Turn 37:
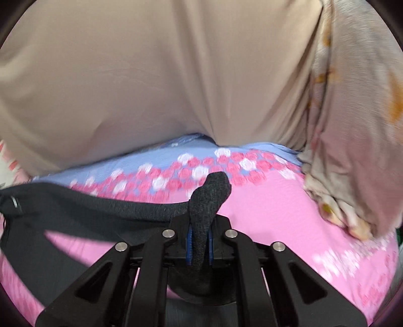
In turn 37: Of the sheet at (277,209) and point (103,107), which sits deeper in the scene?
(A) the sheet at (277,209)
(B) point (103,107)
(B) point (103,107)
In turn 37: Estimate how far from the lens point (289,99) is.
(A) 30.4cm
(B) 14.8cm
(A) 30.4cm
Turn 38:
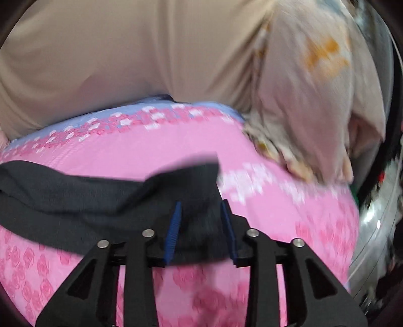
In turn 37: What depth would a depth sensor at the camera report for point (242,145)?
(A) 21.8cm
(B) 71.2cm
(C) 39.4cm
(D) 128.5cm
(C) 39.4cm
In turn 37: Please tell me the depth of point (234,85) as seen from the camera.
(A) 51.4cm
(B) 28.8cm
(B) 28.8cm
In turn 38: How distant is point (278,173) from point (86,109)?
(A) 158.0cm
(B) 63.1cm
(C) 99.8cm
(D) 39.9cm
(B) 63.1cm
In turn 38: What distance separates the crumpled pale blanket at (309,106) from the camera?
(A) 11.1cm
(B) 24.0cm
(B) 24.0cm
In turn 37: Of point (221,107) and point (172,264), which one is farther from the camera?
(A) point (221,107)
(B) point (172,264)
(A) point (221,107)
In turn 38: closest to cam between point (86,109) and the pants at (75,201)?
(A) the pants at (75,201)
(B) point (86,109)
(A) the pants at (75,201)
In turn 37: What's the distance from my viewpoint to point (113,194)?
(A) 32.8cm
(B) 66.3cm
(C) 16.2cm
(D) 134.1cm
(A) 32.8cm
